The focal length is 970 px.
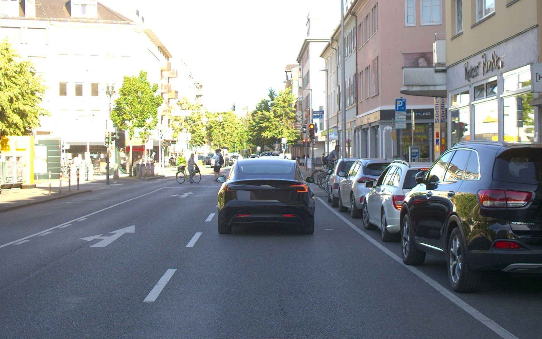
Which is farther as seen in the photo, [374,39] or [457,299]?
[374,39]

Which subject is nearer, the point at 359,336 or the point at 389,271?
the point at 359,336

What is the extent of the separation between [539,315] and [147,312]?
3798 mm

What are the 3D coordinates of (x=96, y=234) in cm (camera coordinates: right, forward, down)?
(-340, 1907, 133)

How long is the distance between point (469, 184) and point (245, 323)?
11.2ft

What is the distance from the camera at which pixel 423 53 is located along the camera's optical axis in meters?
52.1

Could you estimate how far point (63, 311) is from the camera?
9408 millimetres

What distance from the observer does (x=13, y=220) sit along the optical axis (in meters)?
24.7

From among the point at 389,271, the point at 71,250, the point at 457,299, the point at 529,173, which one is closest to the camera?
the point at 529,173

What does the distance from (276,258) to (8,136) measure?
31.3 meters

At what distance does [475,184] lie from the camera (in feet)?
34.6

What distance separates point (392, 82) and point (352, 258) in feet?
128

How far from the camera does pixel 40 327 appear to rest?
28.0 feet

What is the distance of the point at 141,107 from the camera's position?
231ft

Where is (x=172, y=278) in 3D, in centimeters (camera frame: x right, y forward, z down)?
(-120, 1206, 139)

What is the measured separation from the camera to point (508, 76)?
87.4 ft

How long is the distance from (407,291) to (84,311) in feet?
12.3

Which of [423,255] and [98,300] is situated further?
[423,255]

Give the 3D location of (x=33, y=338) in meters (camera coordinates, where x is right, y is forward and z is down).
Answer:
(-1.98, 8.11, 1.43)

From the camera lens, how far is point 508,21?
26502 mm

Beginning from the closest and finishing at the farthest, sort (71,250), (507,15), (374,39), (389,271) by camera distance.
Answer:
(389,271), (71,250), (507,15), (374,39)

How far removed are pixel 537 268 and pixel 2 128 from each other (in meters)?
35.2

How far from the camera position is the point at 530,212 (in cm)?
971
